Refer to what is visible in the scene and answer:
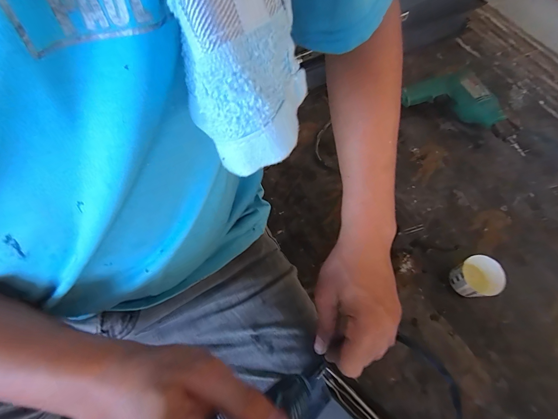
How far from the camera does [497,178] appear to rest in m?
0.538

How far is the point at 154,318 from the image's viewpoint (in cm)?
28.0

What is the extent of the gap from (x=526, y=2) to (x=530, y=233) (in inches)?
31.78

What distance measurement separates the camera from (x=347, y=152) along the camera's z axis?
28.1 cm

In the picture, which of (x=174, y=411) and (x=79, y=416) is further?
(x=79, y=416)

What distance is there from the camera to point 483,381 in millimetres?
398

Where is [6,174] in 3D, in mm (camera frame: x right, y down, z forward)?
(-151, -19, 156)

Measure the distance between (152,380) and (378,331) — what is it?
171 millimetres

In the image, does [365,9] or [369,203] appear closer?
[365,9]

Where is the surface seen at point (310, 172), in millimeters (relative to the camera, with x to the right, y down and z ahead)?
(62, -74, 556)

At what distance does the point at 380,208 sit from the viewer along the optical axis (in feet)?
0.875

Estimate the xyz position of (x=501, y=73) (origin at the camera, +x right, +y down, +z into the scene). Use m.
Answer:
(0.529, -0.323, 0.665)

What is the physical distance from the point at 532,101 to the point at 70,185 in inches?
33.92

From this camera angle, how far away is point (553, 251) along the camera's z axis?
47.7cm

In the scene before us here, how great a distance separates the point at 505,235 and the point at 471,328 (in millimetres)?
180

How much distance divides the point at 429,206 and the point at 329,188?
0.186 m

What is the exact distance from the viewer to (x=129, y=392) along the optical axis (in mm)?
168

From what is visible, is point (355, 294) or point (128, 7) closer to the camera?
point (128, 7)

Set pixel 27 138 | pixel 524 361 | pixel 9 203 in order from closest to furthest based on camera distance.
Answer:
1. pixel 27 138
2. pixel 9 203
3. pixel 524 361

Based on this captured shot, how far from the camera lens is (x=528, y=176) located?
21.34 inches

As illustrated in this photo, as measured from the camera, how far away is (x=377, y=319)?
23.2cm

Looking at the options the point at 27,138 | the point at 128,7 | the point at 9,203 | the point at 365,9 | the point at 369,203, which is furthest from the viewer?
the point at 369,203

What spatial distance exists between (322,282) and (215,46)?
22.0 centimetres
